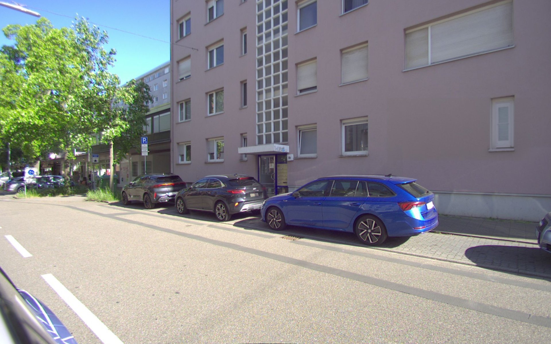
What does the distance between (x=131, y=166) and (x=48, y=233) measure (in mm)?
23619

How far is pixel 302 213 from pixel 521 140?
6.29 metres

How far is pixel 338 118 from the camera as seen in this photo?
11397 mm

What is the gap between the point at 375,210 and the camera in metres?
5.97

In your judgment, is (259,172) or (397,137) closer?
(397,137)

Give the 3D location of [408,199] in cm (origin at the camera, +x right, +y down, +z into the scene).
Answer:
(276, 56, 575)

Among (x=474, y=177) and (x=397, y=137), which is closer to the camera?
(x=474, y=177)

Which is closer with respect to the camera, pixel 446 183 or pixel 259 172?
pixel 446 183

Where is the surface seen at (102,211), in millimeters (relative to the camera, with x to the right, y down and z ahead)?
(-7294, 1725, 12396)

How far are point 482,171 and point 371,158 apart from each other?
3302 mm

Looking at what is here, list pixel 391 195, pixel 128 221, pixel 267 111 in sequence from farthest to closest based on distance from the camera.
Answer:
1. pixel 267 111
2. pixel 128 221
3. pixel 391 195

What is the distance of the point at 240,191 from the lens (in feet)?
30.3

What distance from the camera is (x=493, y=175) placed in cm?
817

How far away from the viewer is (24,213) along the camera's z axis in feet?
39.5

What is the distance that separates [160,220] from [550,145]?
37.9 feet

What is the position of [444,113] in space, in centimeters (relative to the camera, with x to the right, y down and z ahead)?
(566, -182, 933)

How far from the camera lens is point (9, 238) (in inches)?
273

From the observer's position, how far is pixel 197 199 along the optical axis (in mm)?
10438

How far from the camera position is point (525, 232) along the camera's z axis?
662cm

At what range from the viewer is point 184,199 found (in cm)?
1102

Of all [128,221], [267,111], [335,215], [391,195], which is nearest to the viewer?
[391,195]

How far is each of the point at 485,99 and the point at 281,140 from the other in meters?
7.77

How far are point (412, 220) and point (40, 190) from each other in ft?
84.5
